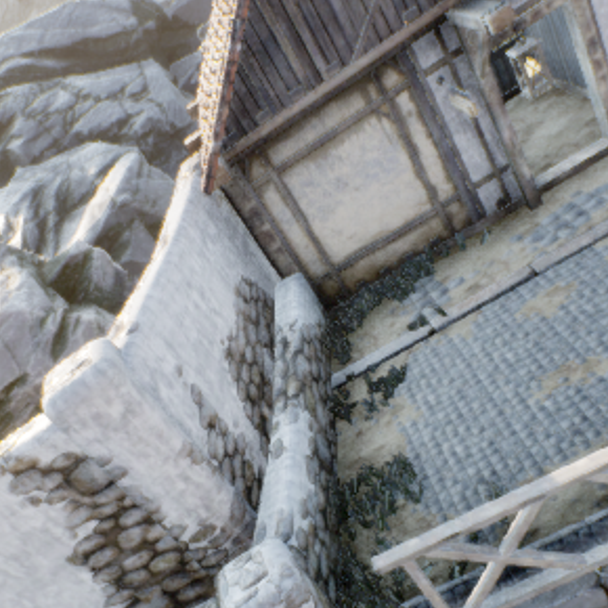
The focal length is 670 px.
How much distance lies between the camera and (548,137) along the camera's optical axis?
38.6 feet

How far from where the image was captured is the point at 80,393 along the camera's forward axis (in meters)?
5.29

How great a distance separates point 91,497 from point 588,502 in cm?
438

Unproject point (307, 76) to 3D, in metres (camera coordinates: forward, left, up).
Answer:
(8.99, 0.00, 2.81)

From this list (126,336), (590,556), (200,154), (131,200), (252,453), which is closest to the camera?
(590,556)

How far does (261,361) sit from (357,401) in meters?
1.33

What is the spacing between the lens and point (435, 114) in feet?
31.9

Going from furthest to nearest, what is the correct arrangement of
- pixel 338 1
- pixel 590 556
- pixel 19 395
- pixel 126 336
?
1. pixel 19 395
2. pixel 338 1
3. pixel 126 336
4. pixel 590 556

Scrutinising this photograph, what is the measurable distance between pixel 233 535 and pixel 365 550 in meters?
1.41

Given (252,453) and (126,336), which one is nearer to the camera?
(126,336)

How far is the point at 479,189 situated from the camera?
405 inches

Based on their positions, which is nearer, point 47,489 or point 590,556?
point 590,556

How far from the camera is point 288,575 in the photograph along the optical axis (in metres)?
5.31

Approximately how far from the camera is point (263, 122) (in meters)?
9.11

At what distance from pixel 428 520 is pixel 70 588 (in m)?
3.63

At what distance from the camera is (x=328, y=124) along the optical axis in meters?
9.56

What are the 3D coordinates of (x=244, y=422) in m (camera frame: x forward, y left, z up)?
(7.31, 0.68, -1.34)

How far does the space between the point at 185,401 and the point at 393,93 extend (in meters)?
5.37

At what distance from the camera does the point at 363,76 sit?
9.34 meters

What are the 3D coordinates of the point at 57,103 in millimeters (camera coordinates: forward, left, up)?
(24330, 8788, 6923)

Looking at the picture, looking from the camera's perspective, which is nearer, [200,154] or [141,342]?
[141,342]

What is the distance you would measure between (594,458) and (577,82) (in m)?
9.21

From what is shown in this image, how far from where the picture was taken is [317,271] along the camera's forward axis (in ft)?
34.3
